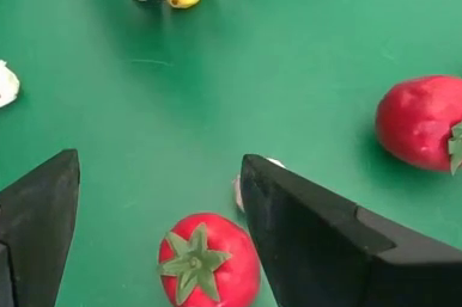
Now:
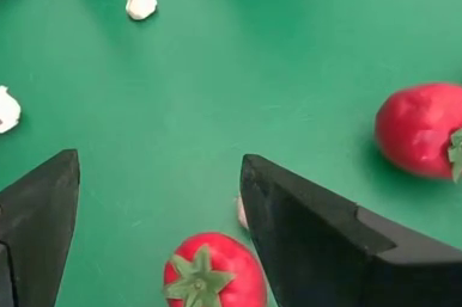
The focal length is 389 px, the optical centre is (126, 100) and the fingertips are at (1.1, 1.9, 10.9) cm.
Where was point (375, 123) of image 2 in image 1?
[376, 113]
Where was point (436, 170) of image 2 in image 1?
[434, 161]
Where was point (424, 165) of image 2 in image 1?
[423, 156]
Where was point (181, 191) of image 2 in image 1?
[179, 173]
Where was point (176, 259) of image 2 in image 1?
[172, 237]
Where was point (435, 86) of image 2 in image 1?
[438, 79]
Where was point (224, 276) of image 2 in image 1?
[220, 255]
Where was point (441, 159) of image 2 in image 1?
[440, 151]
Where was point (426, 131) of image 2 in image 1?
[428, 123]
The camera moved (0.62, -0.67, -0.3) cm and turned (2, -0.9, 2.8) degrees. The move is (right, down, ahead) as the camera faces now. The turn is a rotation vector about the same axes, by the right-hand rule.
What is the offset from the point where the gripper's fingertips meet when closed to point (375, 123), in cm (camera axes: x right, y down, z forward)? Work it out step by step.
In image 1: (376, 113)
Lens distortion: small
Without the rotation = (376, 113) rotated by (-2, 0.9, -2.8) degrees = (386, 114)
Shift in x = 386 - 375 = 11 px
Pixels from centre = 386 - 126 = 260 px
Depth = (focal length * move right - pixels from centre * move ahead) / shift = (389 * 0.62 - 260 * (-0.3)) / 11 = (241.18 - (-78)) / 11 = 319.18 / 11 = 29.0 cm
Right of the camera = (x - centre x) * depth / focal length = (375 - 126) * 29.0 / 389 = 18.6 cm
Down from the camera = (y - centre y) * depth / focal length = (123 - 100) * 29.0 / 389 = 1.7 cm
From the fingertips = (right, down, depth) - fingertips = (18.6, 1.7, 29.0) - (1.1, 1.9, 10.9) = (17.5, -0.2, 18.1) cm
Is that point where the fingertips would close? no
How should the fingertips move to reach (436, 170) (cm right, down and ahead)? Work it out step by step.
In image 1: (434, 161)
Lens distortion: small
Without the rotation = (434, 161) rotated by (-2, 0.9, -2.8) degrees = (449, 160)
Shift in x = 449 - 436 = 13 px
Pixels from centre = 449 - 126 = 323 px
Depth = (focal length * move right - pixels from centre * move ahead) / shift = (389 * 0.62 - 323 * (-0.3)) / 13 = (241.18 - (-96.9)) / 13 = 338.08 / 13 = 26.0 cm
Right of the camera ≈ 21.0 cm
Down from the camera ≈ 4.7 cm
From the fingertips = (right, down, depth) - fingertips = (21.0, 4.7, 26.0) - (1.1, 1.9, 10.9) = (19.9, 2.8, 15.1) cm
Is that point where the fingertips would close? no
